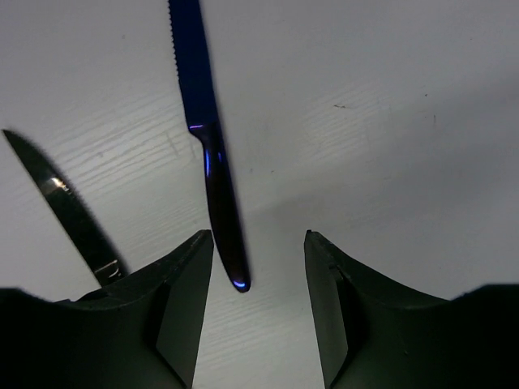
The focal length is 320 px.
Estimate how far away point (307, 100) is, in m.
0.181
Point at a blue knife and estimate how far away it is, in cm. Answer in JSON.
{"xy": [208, 137], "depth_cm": 18.4}
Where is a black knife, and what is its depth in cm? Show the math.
Pixel: (64, 207)
Opposite edges: (53, 210), (77, 194)
Size in pixels = √((77 - 53)² + (210 - 194)²) = 29 px
Actual size ≈ 1.9 cm
Distance from the camera = focal length × actual size / size in pixels = 320 × 1.9 / 29 = 21.0 cm
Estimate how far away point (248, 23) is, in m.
0.176
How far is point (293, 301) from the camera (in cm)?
20.1
